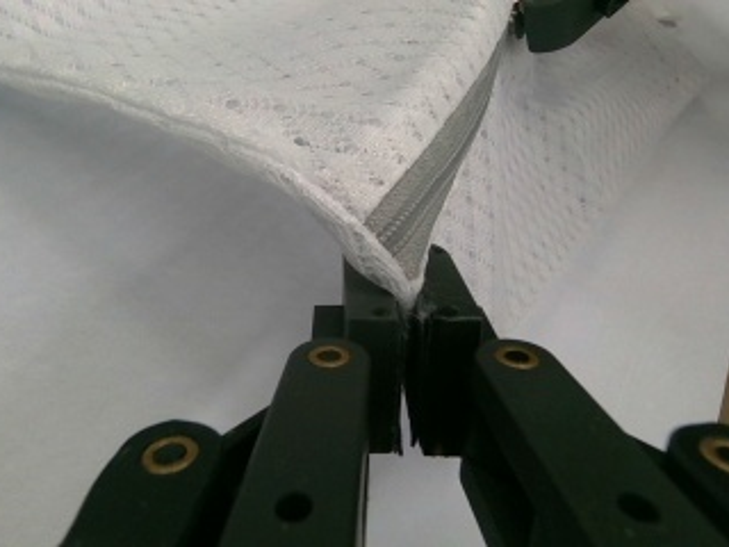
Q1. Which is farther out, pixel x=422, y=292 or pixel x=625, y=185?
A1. Pixel x=625, y=185 is further.

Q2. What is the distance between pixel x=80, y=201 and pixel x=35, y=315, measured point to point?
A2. The distance is about 3.0cm.

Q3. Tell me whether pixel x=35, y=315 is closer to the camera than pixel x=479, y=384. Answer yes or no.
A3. No.

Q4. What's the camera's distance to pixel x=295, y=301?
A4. Pixel x=295, y=301 sits about 13.5cm away.

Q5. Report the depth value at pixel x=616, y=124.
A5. About 22.1cm from the camera.

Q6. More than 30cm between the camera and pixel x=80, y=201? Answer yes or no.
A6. No.

